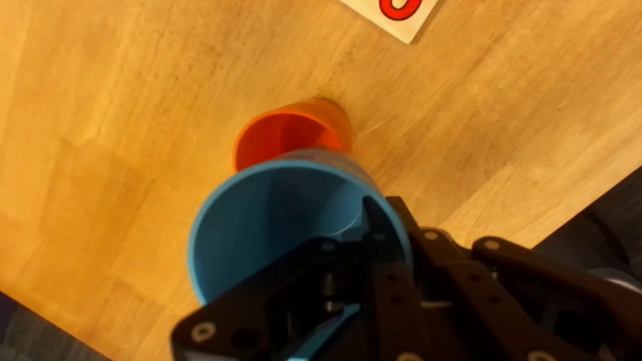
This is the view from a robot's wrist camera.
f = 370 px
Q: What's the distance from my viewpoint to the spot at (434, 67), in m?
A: 0.268 metres
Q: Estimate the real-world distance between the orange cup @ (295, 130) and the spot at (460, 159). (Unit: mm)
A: 133 millimetres
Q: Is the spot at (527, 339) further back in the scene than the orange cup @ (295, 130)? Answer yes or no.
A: no
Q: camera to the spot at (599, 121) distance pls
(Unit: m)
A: 0.262 metres
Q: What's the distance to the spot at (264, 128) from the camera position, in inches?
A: 9.6 inches
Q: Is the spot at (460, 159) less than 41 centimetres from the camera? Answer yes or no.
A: yes
